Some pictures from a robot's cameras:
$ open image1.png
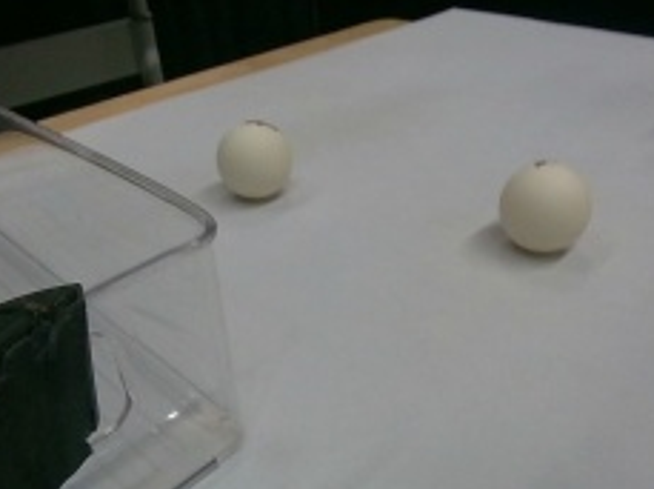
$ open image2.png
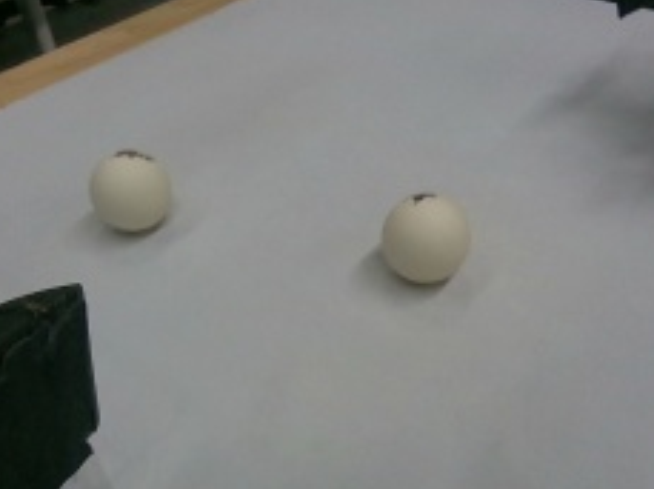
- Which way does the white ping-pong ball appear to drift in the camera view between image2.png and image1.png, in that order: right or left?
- right
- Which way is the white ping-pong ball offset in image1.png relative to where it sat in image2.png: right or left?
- right
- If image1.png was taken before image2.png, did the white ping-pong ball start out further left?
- no
